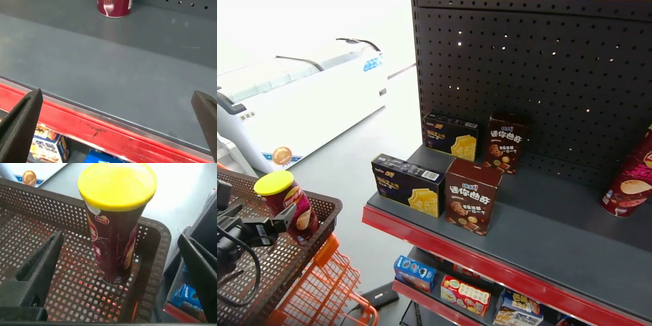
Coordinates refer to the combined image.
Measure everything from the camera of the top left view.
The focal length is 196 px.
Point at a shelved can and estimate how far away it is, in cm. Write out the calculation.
Pixel: (114, 3)
Opposite edges: (97, 6), (131, 6)
Size in pixels = 131 - 97 = 34 px
True size ≈ 7.1 cm
Distance from the camera = focal length * true size / size in pixels = 196 * 7.1 / 34 = 40.9 cm
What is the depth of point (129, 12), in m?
0.418
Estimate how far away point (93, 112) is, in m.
0.261
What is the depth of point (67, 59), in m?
0.326
